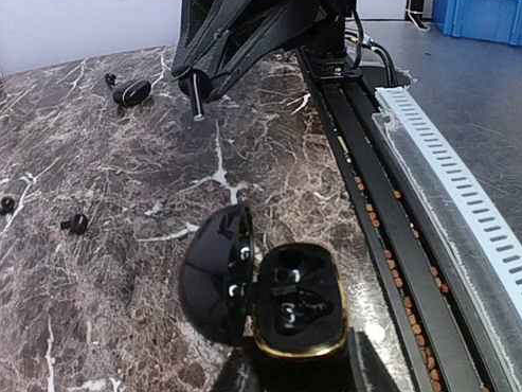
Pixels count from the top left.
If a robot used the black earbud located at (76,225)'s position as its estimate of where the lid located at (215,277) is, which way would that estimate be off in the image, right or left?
Left.

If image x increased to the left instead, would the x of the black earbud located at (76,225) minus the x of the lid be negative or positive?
Positive.

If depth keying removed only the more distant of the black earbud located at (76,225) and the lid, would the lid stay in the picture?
Yes.

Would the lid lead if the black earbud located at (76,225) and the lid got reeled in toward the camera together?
Yes.

